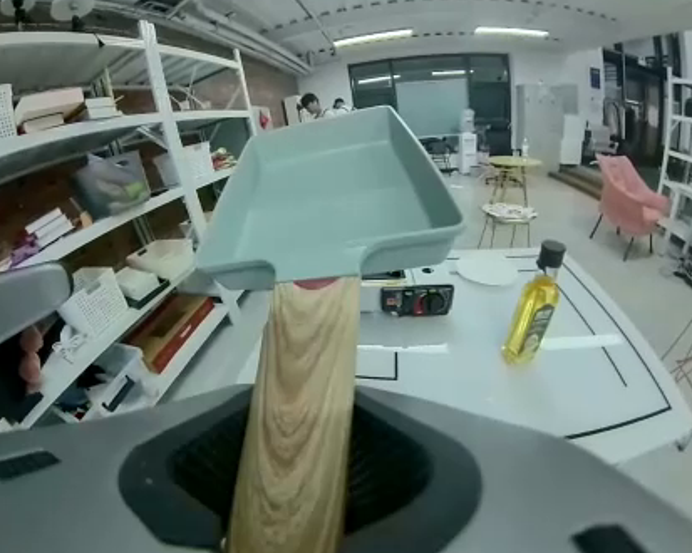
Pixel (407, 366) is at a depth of 42 centimeters.
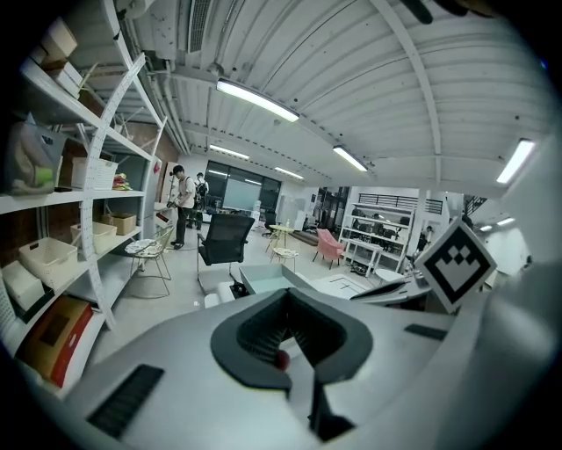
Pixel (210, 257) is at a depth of 129 centimeters.
